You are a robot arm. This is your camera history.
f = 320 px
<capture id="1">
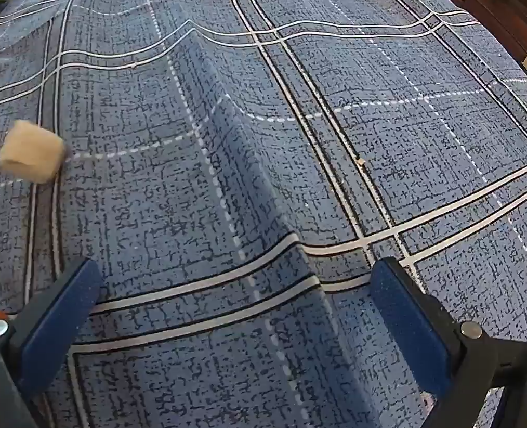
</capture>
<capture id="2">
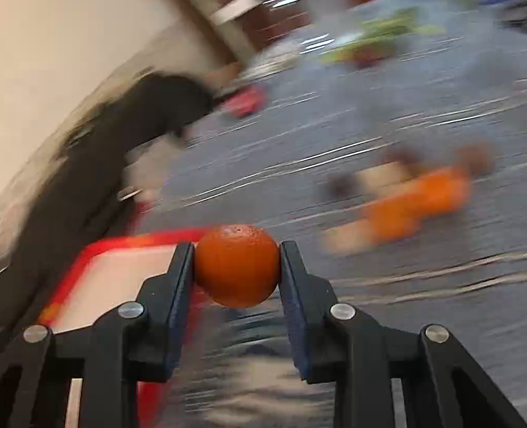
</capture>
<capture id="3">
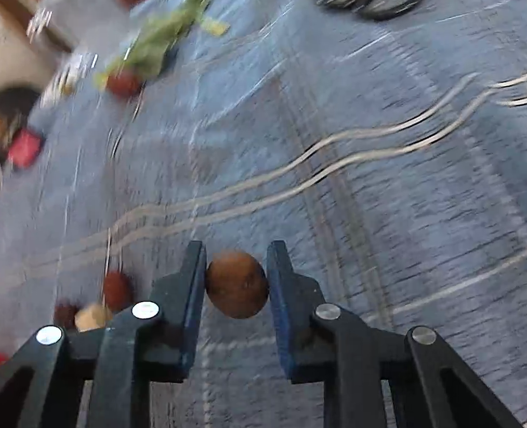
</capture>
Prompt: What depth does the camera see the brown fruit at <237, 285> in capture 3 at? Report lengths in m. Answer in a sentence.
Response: I'd estimate 0.107 meters.

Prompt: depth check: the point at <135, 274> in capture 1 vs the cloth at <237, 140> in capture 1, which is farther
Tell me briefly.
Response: The cloth at <237, 140> in capture 1.

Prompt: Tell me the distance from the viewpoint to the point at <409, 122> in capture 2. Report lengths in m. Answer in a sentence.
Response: It's 0.271 meters away.

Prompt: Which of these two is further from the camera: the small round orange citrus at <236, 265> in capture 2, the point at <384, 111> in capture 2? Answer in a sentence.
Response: The point at <384, 111> in capture 2 lies farther out.

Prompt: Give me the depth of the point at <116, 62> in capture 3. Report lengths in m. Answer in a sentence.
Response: That's 0.324 meters.

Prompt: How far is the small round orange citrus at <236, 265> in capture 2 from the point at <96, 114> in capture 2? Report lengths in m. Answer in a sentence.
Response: My estimate is 1.471 meters.

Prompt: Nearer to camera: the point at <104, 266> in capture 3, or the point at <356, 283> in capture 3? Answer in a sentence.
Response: The point at <356, 283> in capture 3 is closer.

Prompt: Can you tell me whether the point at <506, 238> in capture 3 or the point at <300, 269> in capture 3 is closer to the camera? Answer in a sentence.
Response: The point at <506, 238> in capture 3 is the nearer one.

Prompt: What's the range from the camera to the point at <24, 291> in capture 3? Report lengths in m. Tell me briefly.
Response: Around 0.240 meters.

